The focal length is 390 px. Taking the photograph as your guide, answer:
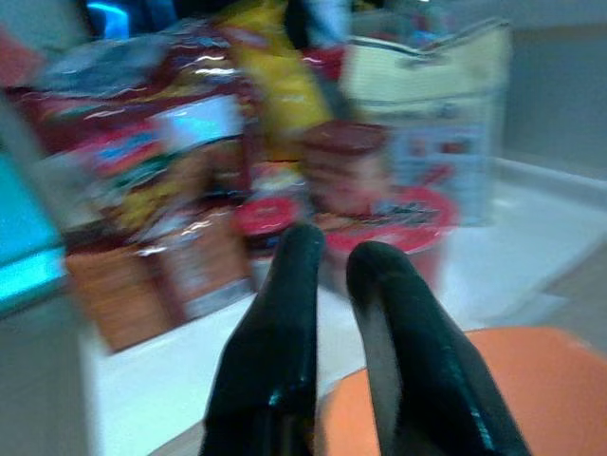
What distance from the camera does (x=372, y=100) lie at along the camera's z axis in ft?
1.319

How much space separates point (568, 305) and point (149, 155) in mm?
384

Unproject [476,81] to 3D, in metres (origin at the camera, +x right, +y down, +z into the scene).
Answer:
(0.165, -0.142, 0.370)

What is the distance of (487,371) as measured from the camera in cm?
6.2

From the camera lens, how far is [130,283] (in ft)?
1.178

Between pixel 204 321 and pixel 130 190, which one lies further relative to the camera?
pixel 204 321

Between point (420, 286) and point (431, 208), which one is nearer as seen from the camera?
point (420, 286)

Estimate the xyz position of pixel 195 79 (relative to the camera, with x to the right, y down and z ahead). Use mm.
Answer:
(-100, -132, 339)

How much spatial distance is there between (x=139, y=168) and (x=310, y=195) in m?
0.161

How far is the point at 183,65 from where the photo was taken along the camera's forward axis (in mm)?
343

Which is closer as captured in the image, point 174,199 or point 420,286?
point 420,286

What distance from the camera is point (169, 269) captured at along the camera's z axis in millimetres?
371

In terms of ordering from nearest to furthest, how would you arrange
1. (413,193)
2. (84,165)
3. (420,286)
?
(420,286), (84,165), (413,193)

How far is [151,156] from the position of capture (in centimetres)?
32.2

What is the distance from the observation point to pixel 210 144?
344mm

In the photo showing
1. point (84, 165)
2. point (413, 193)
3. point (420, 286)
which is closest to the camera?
point (420, 286)

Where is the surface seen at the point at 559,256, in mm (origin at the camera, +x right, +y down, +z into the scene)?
(254, 30, 383)

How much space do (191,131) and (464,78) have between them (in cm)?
26.7

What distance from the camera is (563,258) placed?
1.244 ft

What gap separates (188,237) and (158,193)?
0.053 meters

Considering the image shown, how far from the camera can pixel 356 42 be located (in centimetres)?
40.5

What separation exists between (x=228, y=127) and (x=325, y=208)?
0.397 feet

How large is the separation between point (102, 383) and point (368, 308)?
1.243 feet
